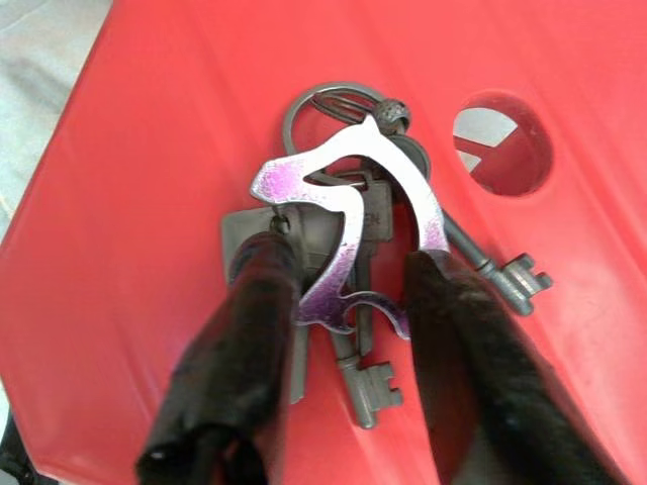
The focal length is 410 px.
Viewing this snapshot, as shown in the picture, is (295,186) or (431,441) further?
(295,186)

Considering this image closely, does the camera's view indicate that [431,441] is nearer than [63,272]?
Yes

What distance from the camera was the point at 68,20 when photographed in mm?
587

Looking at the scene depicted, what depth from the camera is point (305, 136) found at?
12.1cm

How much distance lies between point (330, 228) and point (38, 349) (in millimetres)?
91

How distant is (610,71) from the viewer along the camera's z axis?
0.371ft

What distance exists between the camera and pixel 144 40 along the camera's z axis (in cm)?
11.9

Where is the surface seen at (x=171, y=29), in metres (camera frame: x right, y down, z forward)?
(-0.042, -0.060, 0.119)

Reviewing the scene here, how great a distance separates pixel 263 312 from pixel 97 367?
7.1 cm

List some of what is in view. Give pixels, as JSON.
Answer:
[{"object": "ring", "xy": [287, 123]}]

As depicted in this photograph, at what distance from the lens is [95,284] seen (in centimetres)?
11.5

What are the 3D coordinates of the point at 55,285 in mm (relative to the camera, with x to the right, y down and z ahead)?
(-77, 15, 120)

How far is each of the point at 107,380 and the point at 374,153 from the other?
0.095 meters

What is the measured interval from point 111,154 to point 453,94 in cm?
10.3

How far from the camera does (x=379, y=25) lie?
118 millimetres

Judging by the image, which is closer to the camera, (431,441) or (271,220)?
(431,441)

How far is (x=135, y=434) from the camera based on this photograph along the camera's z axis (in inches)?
4.31

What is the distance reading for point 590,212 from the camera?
0.382 ft
